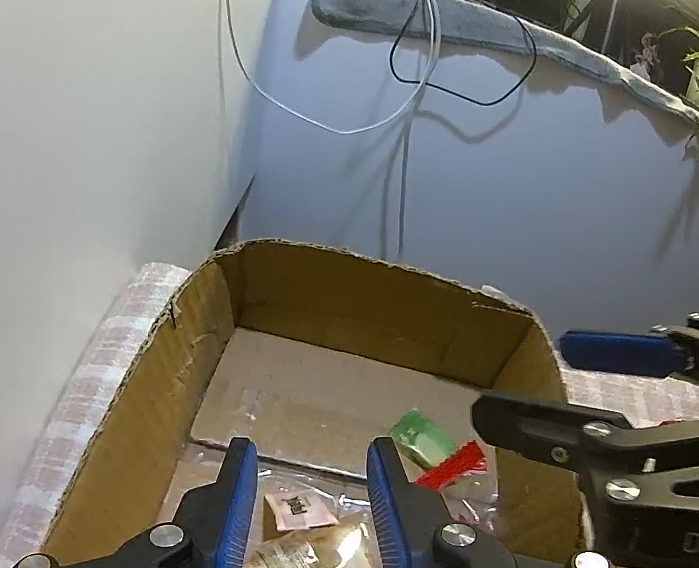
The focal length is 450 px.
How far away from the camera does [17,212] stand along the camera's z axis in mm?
148

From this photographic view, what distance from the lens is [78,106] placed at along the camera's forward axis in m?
0.175

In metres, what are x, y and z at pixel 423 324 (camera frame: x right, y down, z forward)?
(0.040, 0.021, 0.236)

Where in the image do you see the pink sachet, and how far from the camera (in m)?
(299, 508), 0.152 m

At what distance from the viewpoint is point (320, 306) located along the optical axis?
0.787ft

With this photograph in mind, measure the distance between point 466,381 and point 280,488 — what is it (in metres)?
0.127

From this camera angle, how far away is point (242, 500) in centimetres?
8.9

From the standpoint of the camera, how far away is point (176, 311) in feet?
0.582

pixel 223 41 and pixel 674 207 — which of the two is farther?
pixel 674 207

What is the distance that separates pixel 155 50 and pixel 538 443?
0.288m

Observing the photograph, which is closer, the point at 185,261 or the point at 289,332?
the point at 289,332

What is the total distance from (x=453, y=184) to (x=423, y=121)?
4.24 inches

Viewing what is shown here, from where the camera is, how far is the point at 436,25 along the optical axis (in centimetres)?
50.2

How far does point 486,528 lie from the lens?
0.601ft

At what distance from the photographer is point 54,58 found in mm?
144

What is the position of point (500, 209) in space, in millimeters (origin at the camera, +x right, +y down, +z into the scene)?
(236, -119, 665)

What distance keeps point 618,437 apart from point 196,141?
1.234 ft

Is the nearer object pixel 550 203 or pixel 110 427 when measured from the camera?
pixel 110 427
